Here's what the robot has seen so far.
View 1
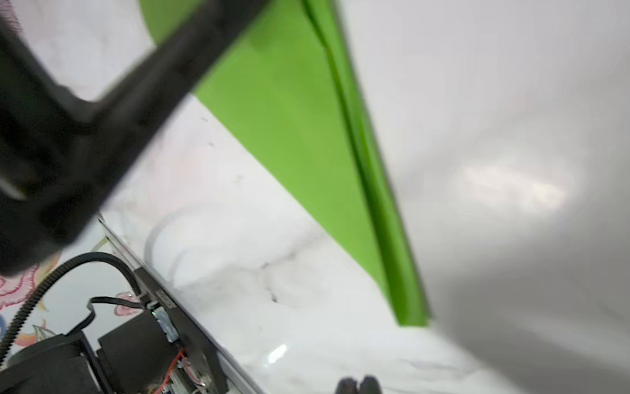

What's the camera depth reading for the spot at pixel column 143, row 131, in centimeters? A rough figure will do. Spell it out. Ten centimetres.
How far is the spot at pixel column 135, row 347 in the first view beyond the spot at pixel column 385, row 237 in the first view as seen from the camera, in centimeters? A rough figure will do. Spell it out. Twenty-nine centimetres.
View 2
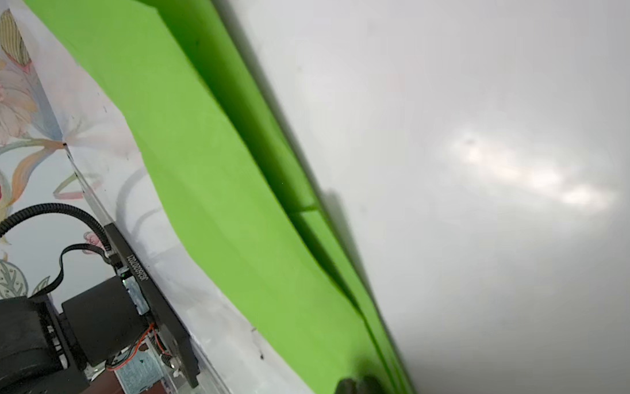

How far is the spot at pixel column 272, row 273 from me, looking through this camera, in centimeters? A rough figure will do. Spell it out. Eleven centimetres.
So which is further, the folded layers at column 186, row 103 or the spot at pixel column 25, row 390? The spot at pixel column 25, row 390.
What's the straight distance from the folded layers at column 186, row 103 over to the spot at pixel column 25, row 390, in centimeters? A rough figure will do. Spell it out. Thirty-three centimetres.
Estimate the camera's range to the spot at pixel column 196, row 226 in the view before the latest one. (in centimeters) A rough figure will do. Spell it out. Twenty-four centimetres.
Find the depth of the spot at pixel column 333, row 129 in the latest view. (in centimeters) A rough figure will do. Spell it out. Seven centimetres.
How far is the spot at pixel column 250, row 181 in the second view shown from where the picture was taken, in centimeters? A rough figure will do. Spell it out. Nine centimetres.
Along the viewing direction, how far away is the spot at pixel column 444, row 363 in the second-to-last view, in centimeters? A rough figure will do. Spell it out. Eleven centimetres.
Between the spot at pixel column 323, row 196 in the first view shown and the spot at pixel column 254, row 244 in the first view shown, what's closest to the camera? The spot at pixel column 323, row 196 in the first view shown.
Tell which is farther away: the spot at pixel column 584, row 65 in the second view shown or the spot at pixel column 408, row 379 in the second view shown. The spot at pixel column 408, row 379 in the second view shown.
